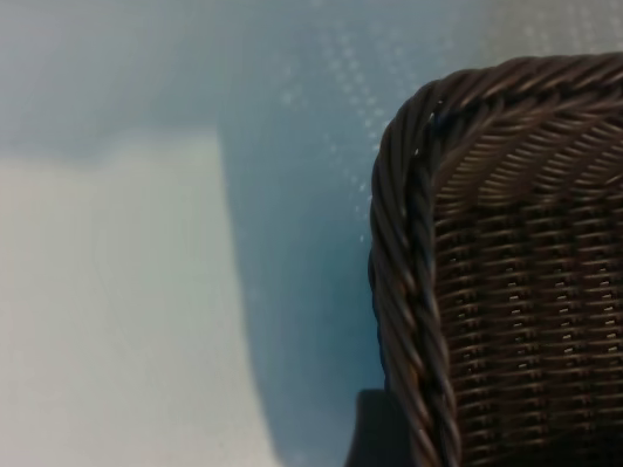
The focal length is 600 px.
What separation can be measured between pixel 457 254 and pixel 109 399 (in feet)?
0.385

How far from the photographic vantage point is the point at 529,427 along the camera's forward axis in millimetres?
206

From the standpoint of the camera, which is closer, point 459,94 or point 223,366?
point 459,94

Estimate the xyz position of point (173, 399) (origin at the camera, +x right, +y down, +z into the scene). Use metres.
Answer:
(-0.042, 0.050, 0.183)

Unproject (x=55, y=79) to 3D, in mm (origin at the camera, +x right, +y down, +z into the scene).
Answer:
(-75, -45, 177)

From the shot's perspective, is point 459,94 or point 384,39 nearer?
point 459,94

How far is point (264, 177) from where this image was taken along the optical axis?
0.635ft

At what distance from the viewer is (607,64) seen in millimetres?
155

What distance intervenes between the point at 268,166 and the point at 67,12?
7.5 cm

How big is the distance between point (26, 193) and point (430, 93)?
117 mm

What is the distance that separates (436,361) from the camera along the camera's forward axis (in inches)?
5.46

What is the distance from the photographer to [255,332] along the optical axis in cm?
19.1

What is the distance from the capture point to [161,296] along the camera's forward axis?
18.3cm

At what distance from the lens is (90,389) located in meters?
0.177

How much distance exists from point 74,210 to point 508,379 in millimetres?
149

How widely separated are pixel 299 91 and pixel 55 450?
13.1 centimetres

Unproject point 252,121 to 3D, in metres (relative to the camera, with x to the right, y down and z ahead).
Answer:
(-0.019, -0.036, 0.193)

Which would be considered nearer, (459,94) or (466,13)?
(459,94)

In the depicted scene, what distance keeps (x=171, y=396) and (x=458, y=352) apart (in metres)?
0.093

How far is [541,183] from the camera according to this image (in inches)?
7.83

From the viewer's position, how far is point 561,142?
0.177 metres
